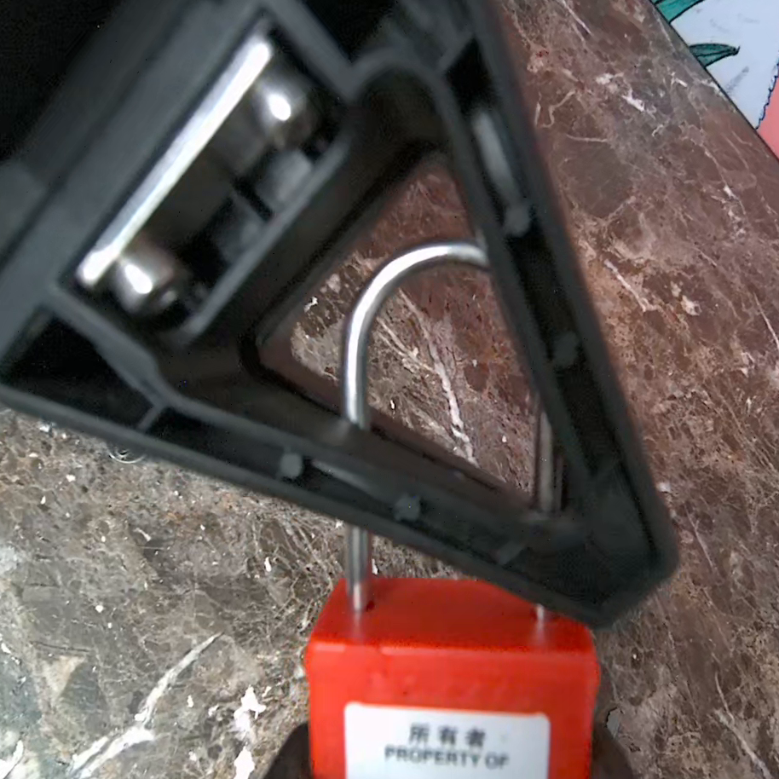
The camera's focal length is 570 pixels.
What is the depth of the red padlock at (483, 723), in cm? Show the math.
Physical size ≈ 3.6 cm
Edges: (310, 723), (591, 723)
Apparent size = 591 - 310 = 281 px
Distance = focal length * physical size / apparent size = 570 * 3.6 / 281 = 7.3 cm
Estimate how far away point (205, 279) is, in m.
0.062
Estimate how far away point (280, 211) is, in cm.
5.9
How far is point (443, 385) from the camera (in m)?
0.332
